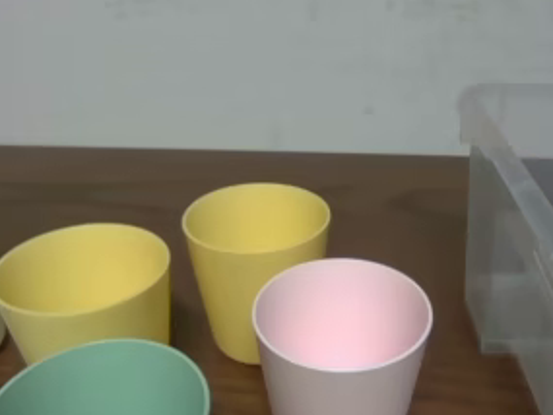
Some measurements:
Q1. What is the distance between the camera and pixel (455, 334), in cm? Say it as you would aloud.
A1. Thirty-seven centimetres.

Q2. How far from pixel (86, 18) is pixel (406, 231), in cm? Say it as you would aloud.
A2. Thirty-three centimetres.

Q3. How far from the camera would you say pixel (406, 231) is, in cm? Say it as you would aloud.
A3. Forty-eight centimetres.

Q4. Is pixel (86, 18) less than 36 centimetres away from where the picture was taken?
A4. No.

